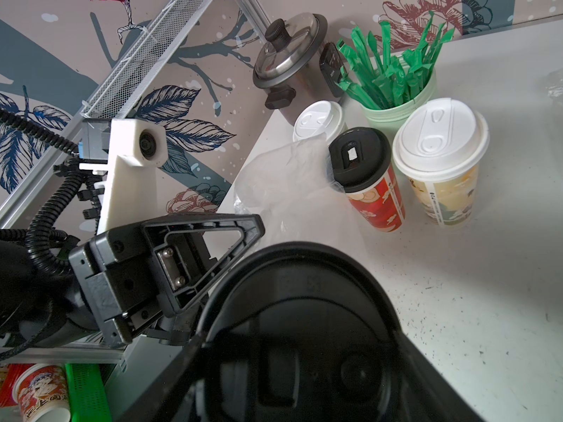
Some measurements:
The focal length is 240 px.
Q: Is the black lid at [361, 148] too broad to fit between fingers with a 4 cm opening? (yes/no)
A: Yes
Q: How should the white-lid cup at [319, 122] be displaced, using the camera's left/right, up/down and forward/back directions, so that it sits where the black lid at [361, 148] is? A rough figure will do.
A: Right 5 cm, down 5 cm, back 7 cm
